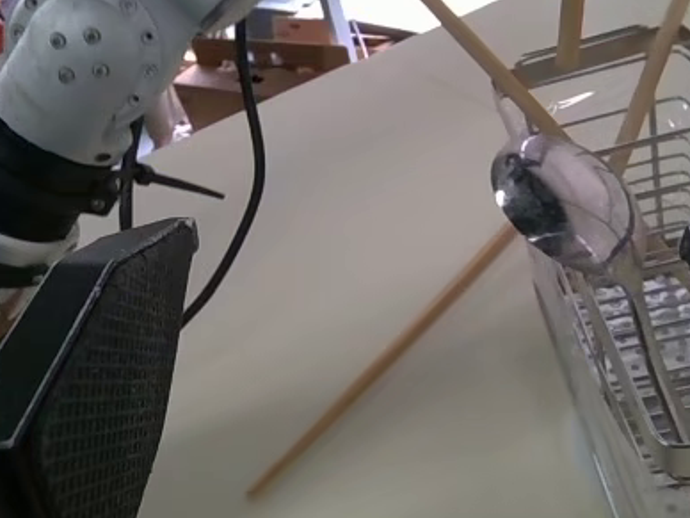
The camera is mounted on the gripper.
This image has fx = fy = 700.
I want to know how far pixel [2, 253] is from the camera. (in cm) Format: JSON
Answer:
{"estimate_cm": 25.7}
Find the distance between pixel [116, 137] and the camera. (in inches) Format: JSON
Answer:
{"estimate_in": 10.0}
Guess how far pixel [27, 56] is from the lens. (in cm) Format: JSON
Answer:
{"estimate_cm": 22.9}
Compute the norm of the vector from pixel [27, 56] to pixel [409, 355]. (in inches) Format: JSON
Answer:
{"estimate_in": 9.9}
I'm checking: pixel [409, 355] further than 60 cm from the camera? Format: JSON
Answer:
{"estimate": false}
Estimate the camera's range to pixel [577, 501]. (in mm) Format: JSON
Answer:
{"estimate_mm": 304}
